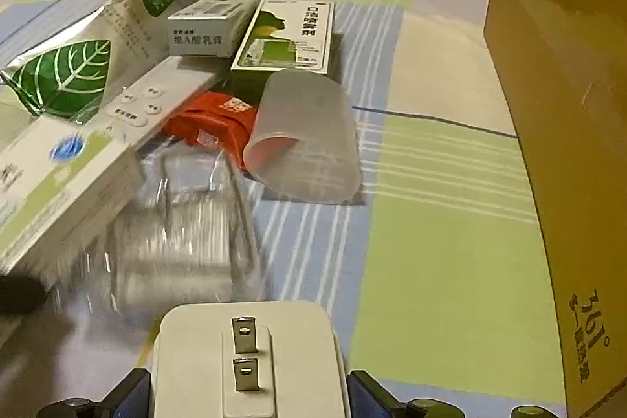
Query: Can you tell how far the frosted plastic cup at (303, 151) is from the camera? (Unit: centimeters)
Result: 21.8 centimeters.
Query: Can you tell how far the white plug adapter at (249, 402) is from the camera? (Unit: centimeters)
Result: 12.1 centimeters.
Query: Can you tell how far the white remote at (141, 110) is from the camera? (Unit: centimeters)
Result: 26.5 centimeters.
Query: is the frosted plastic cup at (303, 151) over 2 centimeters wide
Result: Yep.
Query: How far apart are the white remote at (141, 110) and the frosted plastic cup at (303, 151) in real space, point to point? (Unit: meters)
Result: 0.104 meters.
